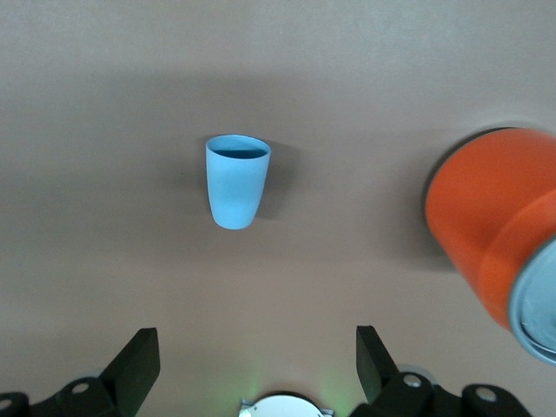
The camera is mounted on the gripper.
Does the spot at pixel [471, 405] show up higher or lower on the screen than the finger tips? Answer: lower
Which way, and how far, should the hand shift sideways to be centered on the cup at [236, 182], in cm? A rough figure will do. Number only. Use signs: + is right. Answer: -4
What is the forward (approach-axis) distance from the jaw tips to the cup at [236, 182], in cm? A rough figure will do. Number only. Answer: 24
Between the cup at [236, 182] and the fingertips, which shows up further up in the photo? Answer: the cup at [236, 182]
